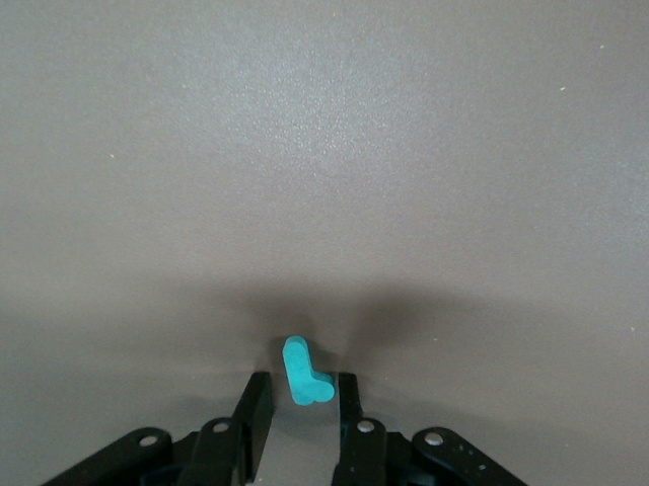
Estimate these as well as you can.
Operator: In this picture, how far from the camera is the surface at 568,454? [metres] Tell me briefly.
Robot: The z-distance from the camera to the surface at 568,454 is 0.159m.
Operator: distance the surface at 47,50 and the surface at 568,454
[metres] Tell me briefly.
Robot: The surface at 47,50 and the surface at 568,454 sit about 0.258m from each other.
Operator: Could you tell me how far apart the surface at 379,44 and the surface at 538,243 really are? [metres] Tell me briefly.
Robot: The estimated distance from the surface at 538,243 to the surface at 379,44 is 0.097m.
